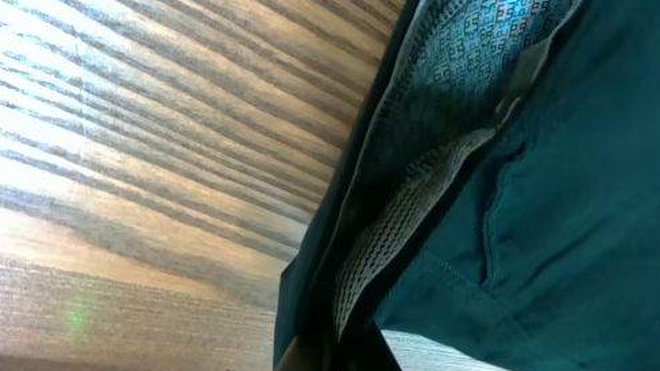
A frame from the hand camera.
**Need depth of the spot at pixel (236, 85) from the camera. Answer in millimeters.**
139 millimeters.

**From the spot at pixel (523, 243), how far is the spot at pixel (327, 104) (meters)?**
0.128 meters.

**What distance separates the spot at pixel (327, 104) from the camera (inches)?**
5.9 inches.

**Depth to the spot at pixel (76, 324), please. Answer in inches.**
7.7 inches.

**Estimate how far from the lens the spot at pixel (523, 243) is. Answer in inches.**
8.4 inches.

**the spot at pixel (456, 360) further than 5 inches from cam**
Yes.

